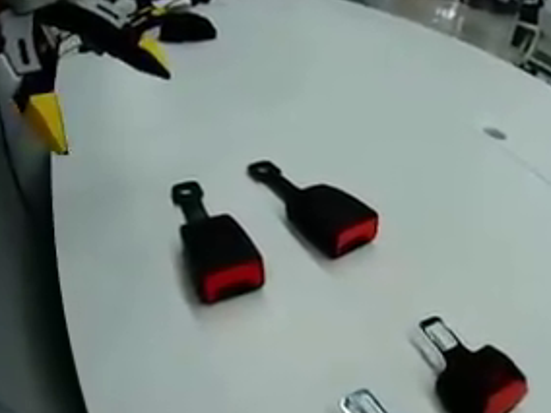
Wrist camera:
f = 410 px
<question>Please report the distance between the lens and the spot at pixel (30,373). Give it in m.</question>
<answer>About 0.25 m</answer>
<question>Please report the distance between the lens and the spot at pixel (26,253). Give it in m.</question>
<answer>About 0.35 m</answer>
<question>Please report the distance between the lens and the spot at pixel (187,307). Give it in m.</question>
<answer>About 0.30 m</answer>
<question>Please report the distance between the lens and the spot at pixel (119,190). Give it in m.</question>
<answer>About 0.43 m</answer>
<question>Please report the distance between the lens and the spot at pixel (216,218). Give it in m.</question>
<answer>About 0.35 m</answer>
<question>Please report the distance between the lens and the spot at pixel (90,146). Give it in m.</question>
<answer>About 0.51 m</answer>
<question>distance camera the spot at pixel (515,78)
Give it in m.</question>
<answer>About 1.06 m</answer>
